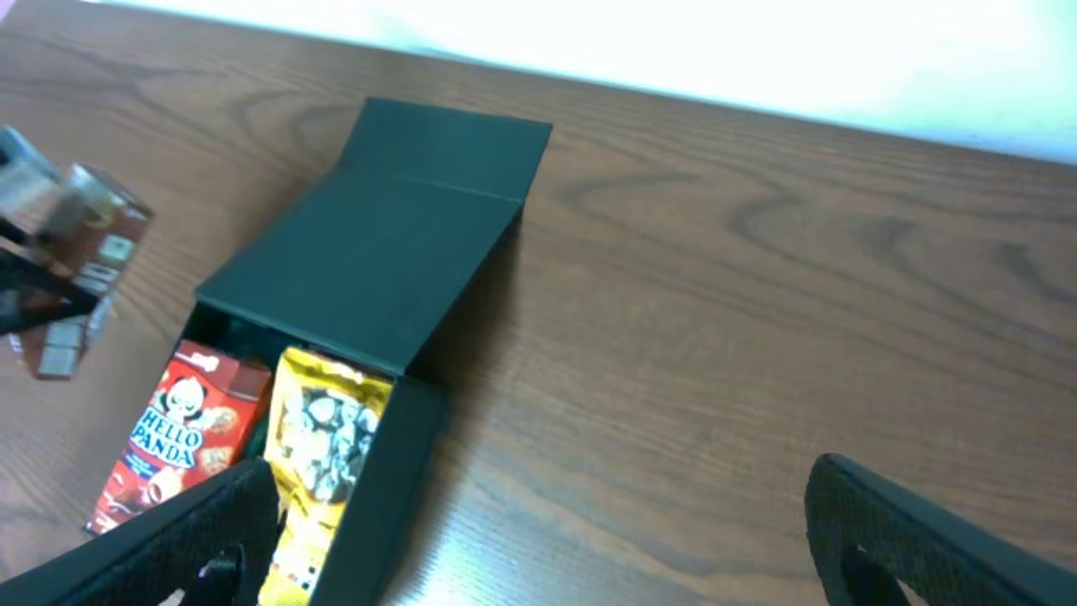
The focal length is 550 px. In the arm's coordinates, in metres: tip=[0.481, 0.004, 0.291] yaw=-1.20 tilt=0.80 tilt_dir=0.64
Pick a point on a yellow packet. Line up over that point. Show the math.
Yellow packet: pixel (327, 409)
Going straight down, the gripper lands at: (651, 492)
Offset right in the picture ≈ -0.215 m
Offset up in the picture ≈ 0.055 m
Picture right, in the arm's axes = (cos(yaw), sin(yaw)) = (cos(-1.20), sin(-1.20)) = (0.362, -0.932)
Picture up, in the arm's axes = (-sin(yaw), cos(yaw)) = (0.932, 0.362)
Move = offset right × picture right + offset up × picture up = -0.215 × (0.362, -0.932) + 0.055 × (0.932, 0.362) = (-0.027, 0.220) m
New position = tip + move = (0.481, 0.004) + (-0.027, 0.220) = (0.454, 0.224) m
Distance to move = √((-0.027)² + 0.220²) = 0.222 m
Already lined up (within 0.02 m)? 0.222 ≥ 0.02, so no
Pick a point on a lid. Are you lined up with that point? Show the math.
Lid: pixel (349, 278)
Going straight down, the gripper lands at: (651, 492)
Offset right in the picture ≈ -0.212 m
Offset up in the picture ≈ 0.153 m
Picture right, in the arm's axes = (cos(yaw), sin(yaw)) = (cos(-1.20), sin(-1.20)) = (0.362, -0.932)
Picture up, in the arm's axes = (-sin(yaw), cos(yaw)) = (0.932, 0.362)
Move = offset right × picture right + offset up × picture up = -0.212 × (0.362, -0.932) + 0.153 × (0.932, 0.362) = (0.066, 0.253) m
New position = tip + move = (0.481, 0.004) + (0.066, 0.253) = (0.547, 0.257) m
Distance to move = √(0.066² + 0.253²) = 0.261 m
Lined up (within 0.02 m)? 0.261 ≥ 0.02, so no
